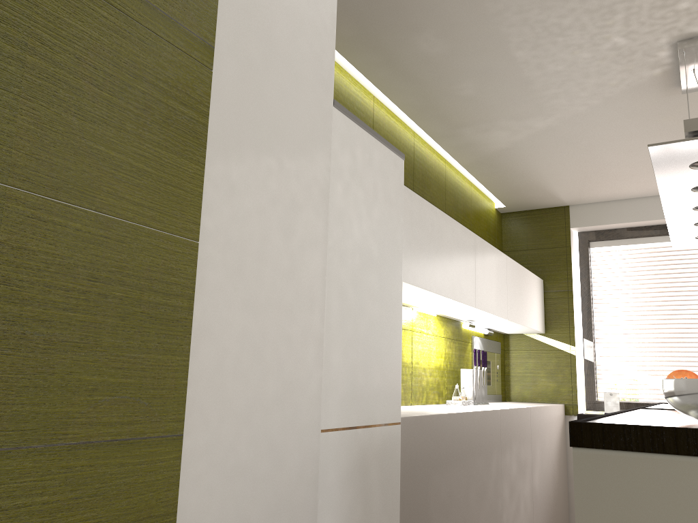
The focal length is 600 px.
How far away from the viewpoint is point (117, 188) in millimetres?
1162

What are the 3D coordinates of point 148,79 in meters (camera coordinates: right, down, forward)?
(-0.41, -0.38, 1.25)

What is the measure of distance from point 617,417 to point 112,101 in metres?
1.52

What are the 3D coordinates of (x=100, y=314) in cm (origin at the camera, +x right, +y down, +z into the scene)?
(-46, 10, 111)

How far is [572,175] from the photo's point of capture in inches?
166

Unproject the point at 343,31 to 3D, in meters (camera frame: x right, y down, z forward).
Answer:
(-0.02, -0.98, 2.57)

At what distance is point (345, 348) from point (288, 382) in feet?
1.02

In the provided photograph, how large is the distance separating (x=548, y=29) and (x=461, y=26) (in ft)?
1.18

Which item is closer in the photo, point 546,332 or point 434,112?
point 434,112

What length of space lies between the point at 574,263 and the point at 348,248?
352cm

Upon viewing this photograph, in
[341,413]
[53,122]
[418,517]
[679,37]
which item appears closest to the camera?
[53,122]

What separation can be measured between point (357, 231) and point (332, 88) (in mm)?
462

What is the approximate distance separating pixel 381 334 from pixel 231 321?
2.55ft

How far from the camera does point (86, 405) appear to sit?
42.1 inches

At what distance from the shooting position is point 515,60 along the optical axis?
2764mm

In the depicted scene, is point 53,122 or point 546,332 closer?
point 53,122

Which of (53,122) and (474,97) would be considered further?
(474,97)

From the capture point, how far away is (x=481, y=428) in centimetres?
293

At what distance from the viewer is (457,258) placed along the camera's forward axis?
319 centimetres

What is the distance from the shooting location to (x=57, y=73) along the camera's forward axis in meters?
1.07

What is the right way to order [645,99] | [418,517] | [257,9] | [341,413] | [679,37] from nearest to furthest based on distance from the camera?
[257,9], [341,413], [418,517], [679,37], [645,99]

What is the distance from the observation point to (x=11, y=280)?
0.97 m

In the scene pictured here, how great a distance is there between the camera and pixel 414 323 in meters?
3.46
